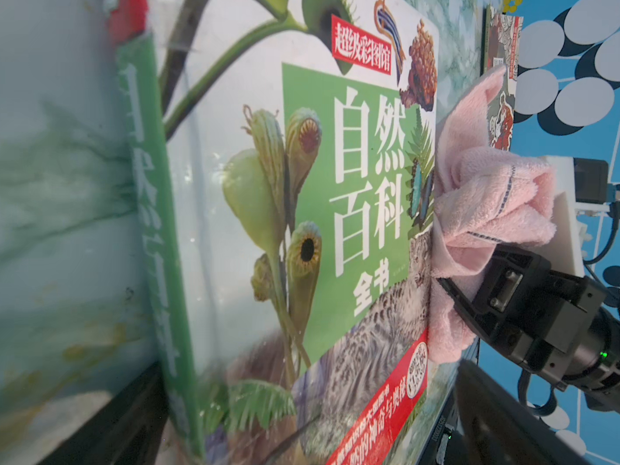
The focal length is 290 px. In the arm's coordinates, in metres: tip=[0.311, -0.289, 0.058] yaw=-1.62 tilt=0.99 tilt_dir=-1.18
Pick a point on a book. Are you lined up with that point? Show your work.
Book: pixel (278, 65)
Spot straight below the gripper: (279, 363)
Error right in the image: about -0.001 m
Error up in the image: about 0.093 m
Image right, in the arm's axes = (cos(yaw), sin(yaw)) = (cos(-1.62), sin(-1.62)) = (-0.049, -0.999)
Image up, in the arm's axes = (-sin(yaw), cos(yaw)) = (0.999, -0.049)
Move = error right * image right + error up * image up = -0.001 * (-0.049, -0.999) + 0.093 * (0.999, -0.049) = (0.093, -0.004) m
Goal = tip + move = (0.311, -0.289) + (0.093, -0.004) = (0.404, -0.293) m
Distance to move = sqrt(0.093^2 + (-0.004)^2) = 0.093 m
Lined up (within 0.02 m)? 0.093 >= 0.02, so no
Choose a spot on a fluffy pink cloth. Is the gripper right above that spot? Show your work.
Fluffy pink cloth: pixel (493, 189)
Spot straight below the gripper: (279, 363)
Error right in the image: about 0.158 m
Error up in the image: about 0.053 m
Image right, in the arm's axes = (cos(yaw), sin(yaw)) = (cos(-1.62), sin(-1.62)) = (-0.049, -0.999)
Image up, in the arm's axes = (-sin(yaw), cos(yaw)) = (0.999, -0.049)
Move = error right * image right + error up * image up = 0.158 * (-0.049, -0.999) + 0.053 * (0.999, -0.049) = (0.045, -0.160) m
Goal = tip + move = (0.311, -0.289) + (0.045, -0.160) = (0.356, -0.449) m
Distance to move = sqrt(0.045^2 + (-0.160)^2) = 0.166 m
Lined up (within 0.02 m)? 0.166 >= 0.02, so no
